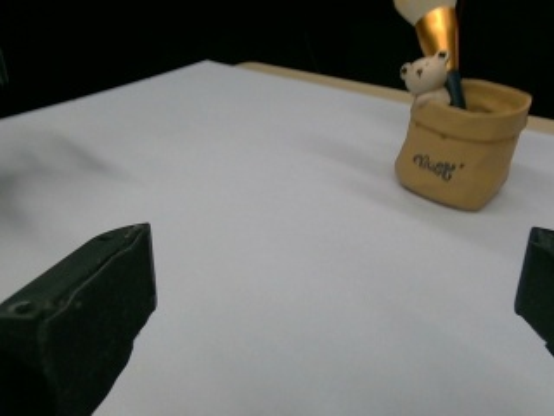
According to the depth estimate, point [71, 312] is 6 cm from the camera.
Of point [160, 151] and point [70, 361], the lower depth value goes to point [70, 361].
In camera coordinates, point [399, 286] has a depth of 22 cm.
